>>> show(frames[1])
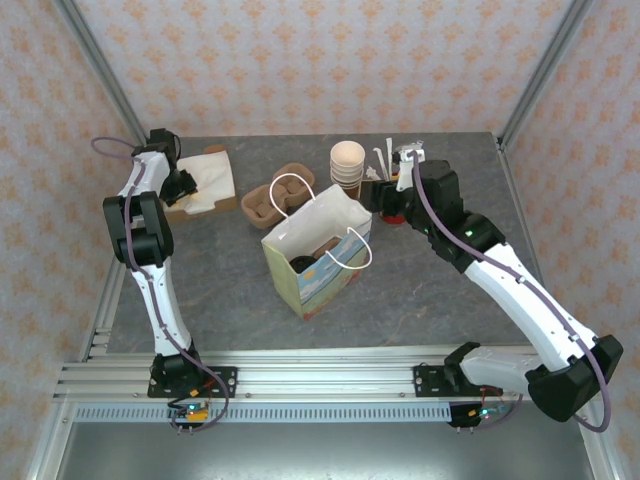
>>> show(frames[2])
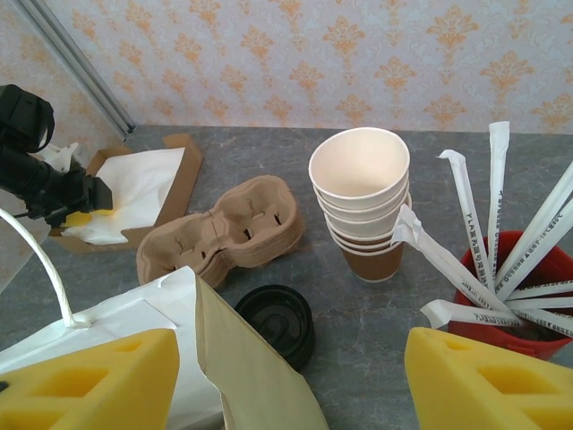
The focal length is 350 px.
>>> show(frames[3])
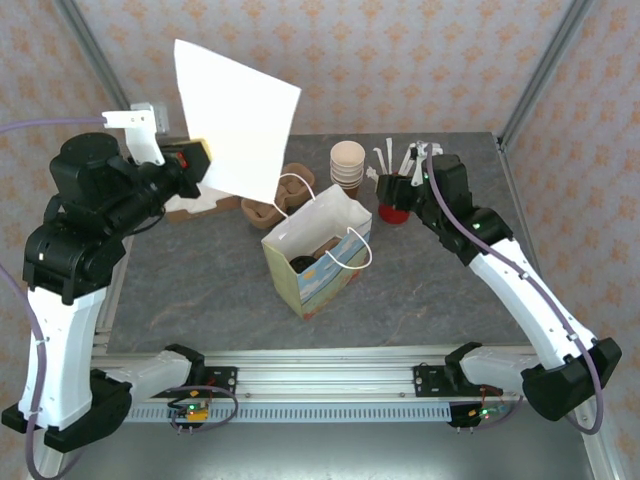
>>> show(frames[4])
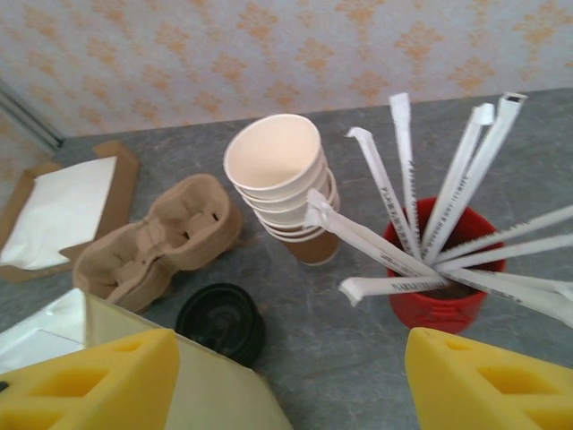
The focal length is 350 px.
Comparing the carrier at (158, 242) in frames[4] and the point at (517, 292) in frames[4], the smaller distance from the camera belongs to the point at (517, 292) in frames[4].
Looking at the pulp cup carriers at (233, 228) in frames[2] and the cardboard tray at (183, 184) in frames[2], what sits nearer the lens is the pulp cup carriers.
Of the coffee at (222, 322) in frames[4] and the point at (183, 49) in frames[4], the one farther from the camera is the point at (183, 49) in frames[4].
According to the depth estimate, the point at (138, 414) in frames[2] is 71 millimetres from the camera.
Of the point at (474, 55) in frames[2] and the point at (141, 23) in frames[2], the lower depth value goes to the point at (474, 55) in frames[2].
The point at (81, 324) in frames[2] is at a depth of 180 millimetres.
